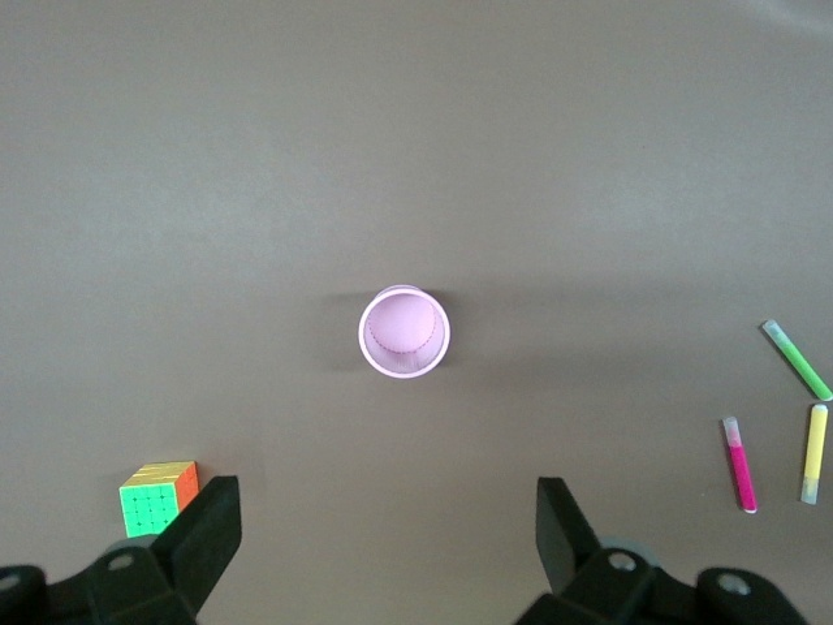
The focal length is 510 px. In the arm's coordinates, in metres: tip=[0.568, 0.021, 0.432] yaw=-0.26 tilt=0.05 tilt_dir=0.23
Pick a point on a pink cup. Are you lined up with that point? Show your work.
Pink cup: pixel (404, 326)
Going straight down, the gripper lands at: (397, 347)
Gap right in the image ≈ 0.008 m
Gap up in the image ≈ 0.024 m
Image right, in the arm's axes = (cos(yaw), sin(yaw)) = (cos(-0.26), sin(-0.26)) = (0.966, -0.257)
Image up, in the arm's axes = (-sin(yaw), cos(yaw)) = (0.257, 0.966)
Move = gap right · image right + gap up · image up = 0.008 · (0.966, -0.257) + 0.024 · (0.257, 0.966) = (0.014, 0.021) m
Target = tip + move = (0.568, 0.021) + (0.014, 0.021) = (0.582, 0.042) m
Length of the move = √(0.014² + 0.021²) = 0.025 m
Lined up (within 0.02 m)? 0.025 ≥ 0.02, so no
